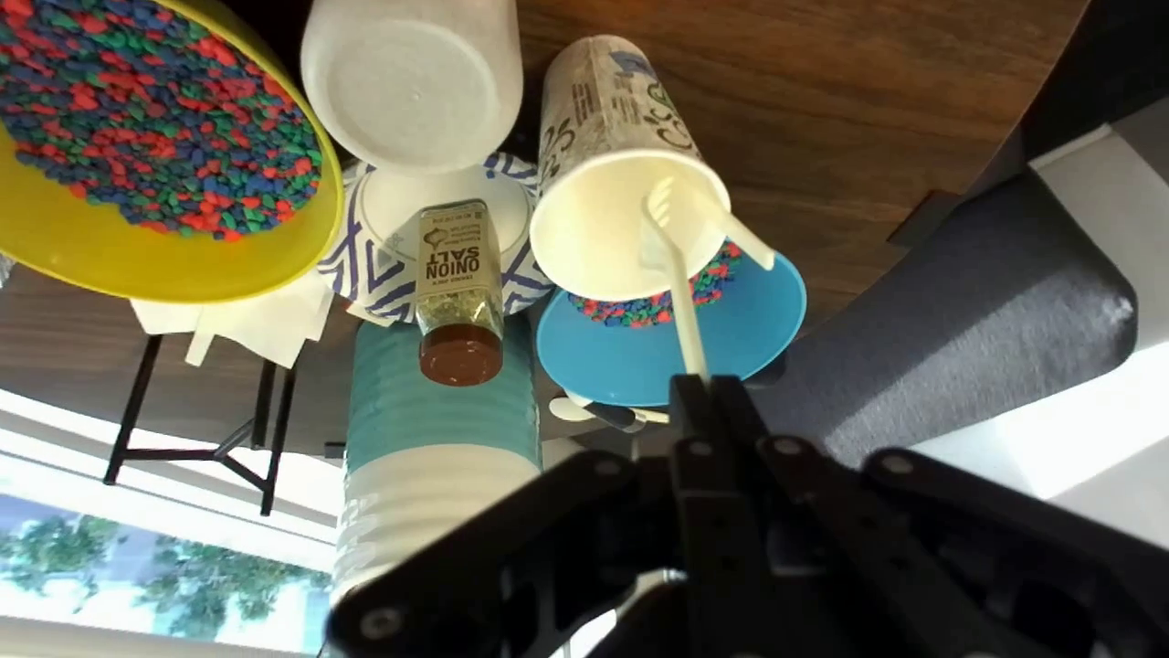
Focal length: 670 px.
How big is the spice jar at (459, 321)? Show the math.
Physical span ≈ 11.3 cm
Endpoints: (454, 204), (462, 385)
Span in pixels = √((462 − 454)² + (385 − 204)²) = 181 px
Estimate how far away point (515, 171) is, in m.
0.355
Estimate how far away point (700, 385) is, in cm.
15.9
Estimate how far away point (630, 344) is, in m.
0.519
